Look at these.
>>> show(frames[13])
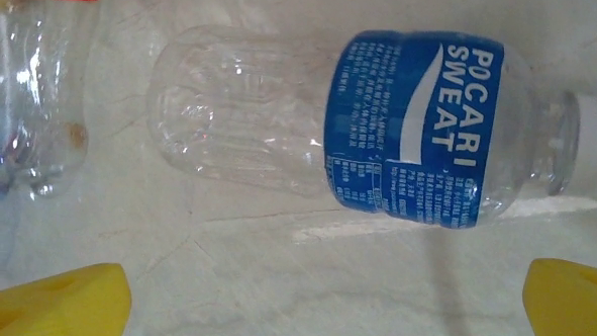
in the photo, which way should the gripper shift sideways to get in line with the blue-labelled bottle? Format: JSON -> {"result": "right"}
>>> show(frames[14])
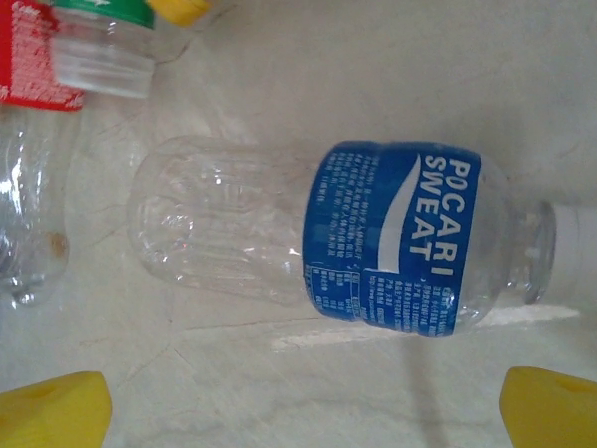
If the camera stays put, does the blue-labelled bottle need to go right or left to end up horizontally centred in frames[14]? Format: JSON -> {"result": "left"}
